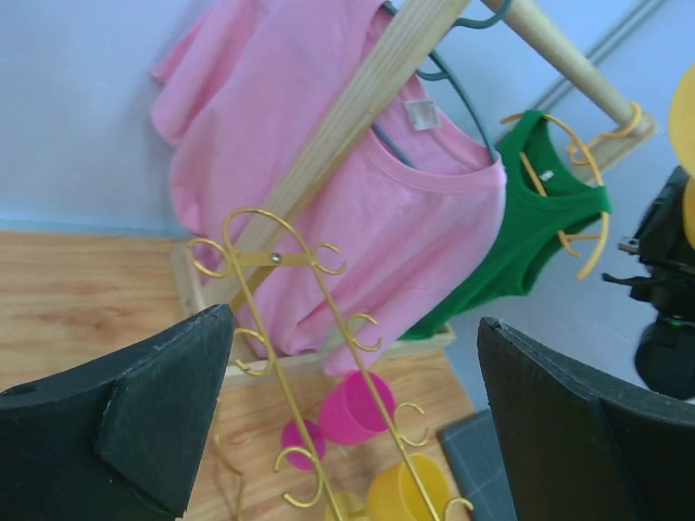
At which pixel can you see a wooden clothes stand, and how far away, in mm? Format: JSON

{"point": [369, 98], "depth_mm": 389}

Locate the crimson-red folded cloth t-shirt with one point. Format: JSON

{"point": null}

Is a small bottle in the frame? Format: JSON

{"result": false}

For this photo, is the spot at pixel (106, 337) or the spot at pixel (571, 24) closer to the camera? Format: JSON

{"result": "spot at pixel (106, 337)"}

Point to a pink shirt, then give the depth in mm. Format: JSON

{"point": [396, 212], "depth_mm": 467}

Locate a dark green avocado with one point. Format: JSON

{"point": null}

So how far away from us is the spot at pixel (510, 121) in this picture in mm? Format: JSON

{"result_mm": 839}

